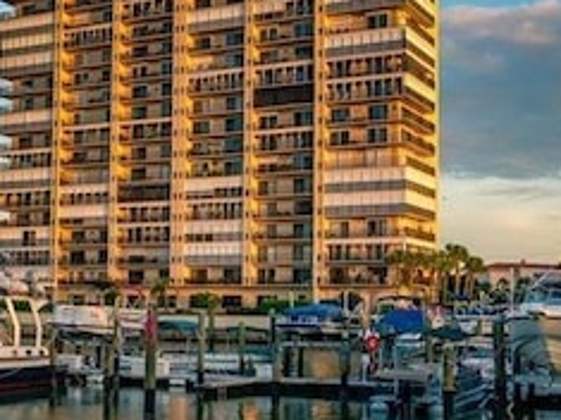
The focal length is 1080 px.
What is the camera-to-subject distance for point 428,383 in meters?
44.8

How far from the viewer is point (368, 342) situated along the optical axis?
178 feet

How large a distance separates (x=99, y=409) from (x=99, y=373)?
9172mm

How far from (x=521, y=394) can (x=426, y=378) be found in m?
4.16

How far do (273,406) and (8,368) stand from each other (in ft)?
42.0

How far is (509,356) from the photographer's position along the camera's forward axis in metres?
49.2

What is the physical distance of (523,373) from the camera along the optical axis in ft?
158

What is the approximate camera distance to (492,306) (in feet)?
205

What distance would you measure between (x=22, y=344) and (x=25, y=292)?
360 centimetres

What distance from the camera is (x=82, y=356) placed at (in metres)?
58.5

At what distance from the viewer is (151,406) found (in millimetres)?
37370

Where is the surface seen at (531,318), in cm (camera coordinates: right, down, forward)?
(1039, 454, 4518)

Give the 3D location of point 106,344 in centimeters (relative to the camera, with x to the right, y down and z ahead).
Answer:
(-926, 717, 5647)

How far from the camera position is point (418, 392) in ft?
147

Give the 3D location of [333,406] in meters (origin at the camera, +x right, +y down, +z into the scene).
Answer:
(2.39, 9.06, 49.30)

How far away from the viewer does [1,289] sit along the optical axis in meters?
54.6

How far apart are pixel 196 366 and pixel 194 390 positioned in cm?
289
